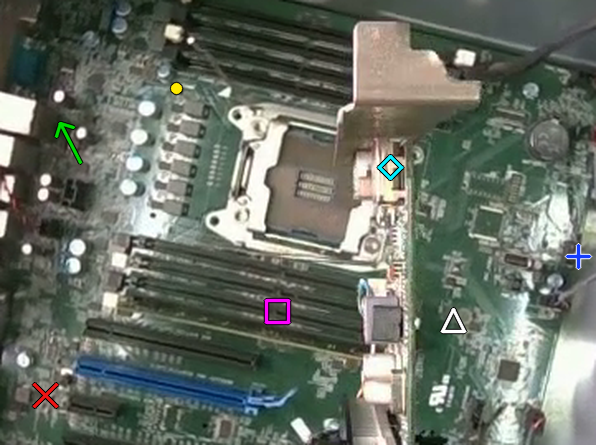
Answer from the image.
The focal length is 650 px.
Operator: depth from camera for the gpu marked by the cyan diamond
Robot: 14.3cm
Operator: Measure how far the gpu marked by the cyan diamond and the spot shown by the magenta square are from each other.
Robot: 20.4cm
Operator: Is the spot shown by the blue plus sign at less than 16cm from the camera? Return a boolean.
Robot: false
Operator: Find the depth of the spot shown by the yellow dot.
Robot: 34.5cm
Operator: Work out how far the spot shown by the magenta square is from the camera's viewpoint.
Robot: 33.6cm
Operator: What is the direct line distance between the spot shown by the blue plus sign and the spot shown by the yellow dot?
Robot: 22.8cm
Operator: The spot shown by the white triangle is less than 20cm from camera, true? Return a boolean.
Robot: false
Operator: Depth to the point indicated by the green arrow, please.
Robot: 34.8cm
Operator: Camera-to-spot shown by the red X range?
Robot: 34.4cm
